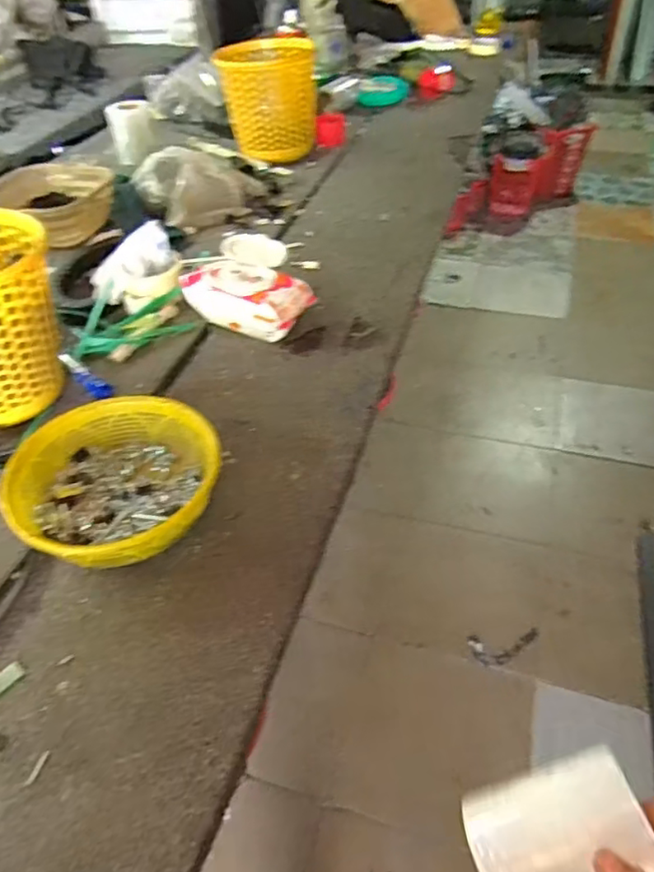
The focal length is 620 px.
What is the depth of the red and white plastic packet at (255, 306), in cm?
86.3
